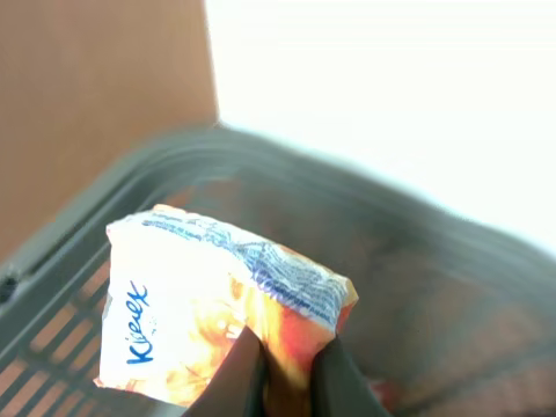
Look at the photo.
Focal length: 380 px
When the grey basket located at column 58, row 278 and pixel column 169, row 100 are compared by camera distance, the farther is pixel column 169, row 100.
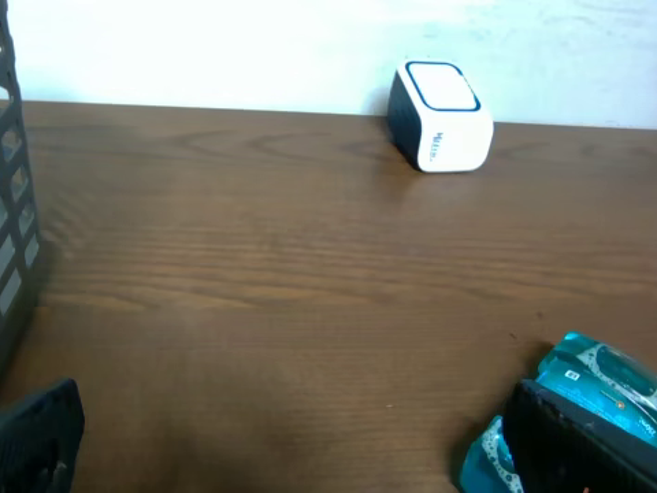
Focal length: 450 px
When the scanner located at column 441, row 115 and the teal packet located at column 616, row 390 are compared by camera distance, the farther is the scanner.
